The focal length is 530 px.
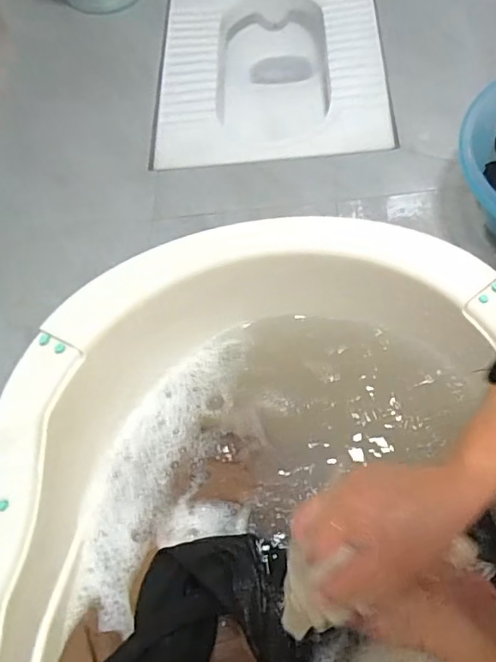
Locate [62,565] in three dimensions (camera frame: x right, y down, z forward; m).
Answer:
(-0.165, 0.224, 0.537)

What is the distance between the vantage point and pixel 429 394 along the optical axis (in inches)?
21.54

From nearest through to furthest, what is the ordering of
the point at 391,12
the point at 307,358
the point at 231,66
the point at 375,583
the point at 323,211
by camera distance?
the point at 375,583, the point at 307,358, the point at 323,211, the point at 391,12, the point at 231,66

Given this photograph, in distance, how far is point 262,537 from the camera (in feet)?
1.675

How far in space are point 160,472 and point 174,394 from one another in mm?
89

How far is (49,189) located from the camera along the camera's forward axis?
100.3 centimetres

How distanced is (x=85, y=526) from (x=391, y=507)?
0.353 m

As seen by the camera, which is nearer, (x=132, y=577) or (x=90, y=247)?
(x=132, y=577)

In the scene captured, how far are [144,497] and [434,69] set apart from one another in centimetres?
94.0

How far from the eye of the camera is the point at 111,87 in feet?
3.826

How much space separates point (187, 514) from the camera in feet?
1.758

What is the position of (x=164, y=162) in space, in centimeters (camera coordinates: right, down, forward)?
(-13.0, -29.1, 101.2)

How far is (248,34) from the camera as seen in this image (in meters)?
1.274

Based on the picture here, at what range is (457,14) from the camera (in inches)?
42.67

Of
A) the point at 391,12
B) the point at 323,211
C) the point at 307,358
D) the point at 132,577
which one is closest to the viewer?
the point at 132,577

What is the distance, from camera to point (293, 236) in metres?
0.582

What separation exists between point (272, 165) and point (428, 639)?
0.803 m

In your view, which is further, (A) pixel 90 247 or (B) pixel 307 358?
(A) pixel 90 247

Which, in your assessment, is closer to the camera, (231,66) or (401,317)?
(401,317)

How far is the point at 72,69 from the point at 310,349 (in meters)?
0.854

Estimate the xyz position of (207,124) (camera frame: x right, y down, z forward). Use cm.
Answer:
(-5.8, -38.6, 108.0)

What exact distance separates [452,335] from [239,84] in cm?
93.2

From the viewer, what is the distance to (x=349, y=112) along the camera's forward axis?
987 millimetres
